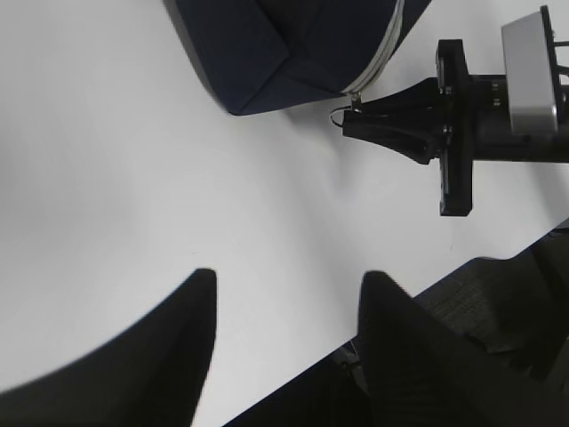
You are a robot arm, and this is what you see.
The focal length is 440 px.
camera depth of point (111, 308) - 323mm
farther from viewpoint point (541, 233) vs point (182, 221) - point (541, 233)
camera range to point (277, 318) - 370mm
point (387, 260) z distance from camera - 417mm
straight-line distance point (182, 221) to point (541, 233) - 376mm
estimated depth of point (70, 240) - 321mm
